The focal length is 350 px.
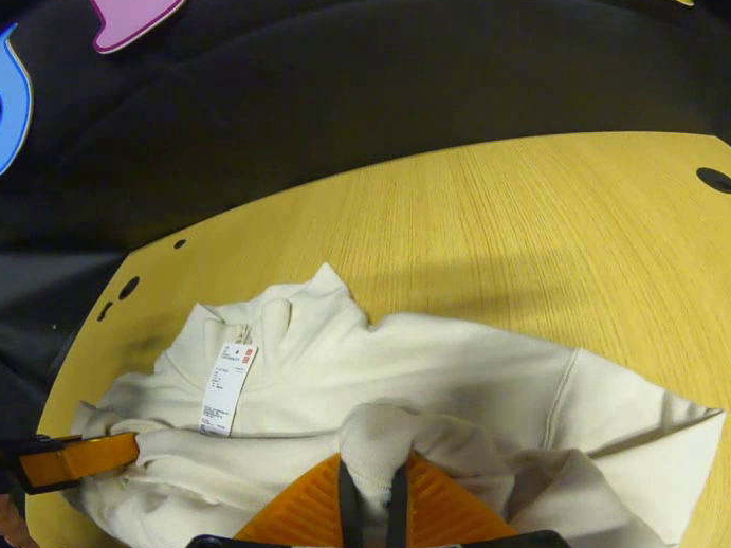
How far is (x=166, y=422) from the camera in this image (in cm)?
24.0

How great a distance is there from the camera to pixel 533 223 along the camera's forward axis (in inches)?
10.34

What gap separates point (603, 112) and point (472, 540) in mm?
433

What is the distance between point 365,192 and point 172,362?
11.83 inches

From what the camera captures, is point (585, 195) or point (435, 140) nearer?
point (585, 195)

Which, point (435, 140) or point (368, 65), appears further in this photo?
point (435, 140)

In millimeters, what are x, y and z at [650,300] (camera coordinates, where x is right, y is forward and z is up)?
(193, 170, -14)

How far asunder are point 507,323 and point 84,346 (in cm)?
66.3

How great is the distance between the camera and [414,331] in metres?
0.21

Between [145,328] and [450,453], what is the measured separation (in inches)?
16.81

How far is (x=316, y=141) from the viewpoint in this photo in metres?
0.35

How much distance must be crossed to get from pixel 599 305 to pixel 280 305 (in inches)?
9.73

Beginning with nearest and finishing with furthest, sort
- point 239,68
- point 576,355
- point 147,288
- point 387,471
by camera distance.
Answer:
point 387,471 < point 576,355 < point 239,68 < point 147,288

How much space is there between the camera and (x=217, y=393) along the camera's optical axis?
245mm

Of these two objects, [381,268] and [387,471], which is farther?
[381,268]

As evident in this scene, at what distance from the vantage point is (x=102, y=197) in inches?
14.66

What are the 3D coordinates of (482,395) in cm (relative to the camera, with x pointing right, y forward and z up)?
(6.5, 16.8, -7.5)

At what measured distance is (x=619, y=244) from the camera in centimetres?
21.2

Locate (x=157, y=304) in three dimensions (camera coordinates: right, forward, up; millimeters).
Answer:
(-293, 411, -41)

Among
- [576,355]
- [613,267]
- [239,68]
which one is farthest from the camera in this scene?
[239,68]

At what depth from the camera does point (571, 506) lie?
0.07m

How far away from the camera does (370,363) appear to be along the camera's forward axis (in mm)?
214
